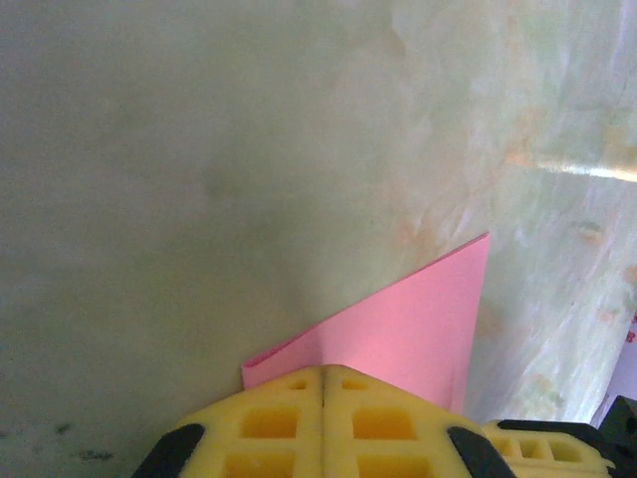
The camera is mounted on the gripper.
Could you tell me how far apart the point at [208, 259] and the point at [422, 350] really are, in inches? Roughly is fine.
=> Looks like 3 in.
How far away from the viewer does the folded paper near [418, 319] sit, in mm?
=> About 119 mm.
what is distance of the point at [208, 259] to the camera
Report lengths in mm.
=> Looks like 65 mm.
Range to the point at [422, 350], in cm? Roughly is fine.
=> I'd estimate 13 cm.
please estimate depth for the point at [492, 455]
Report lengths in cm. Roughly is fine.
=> Estimated at 6 cm.
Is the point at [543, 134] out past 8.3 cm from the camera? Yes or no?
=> Yes.
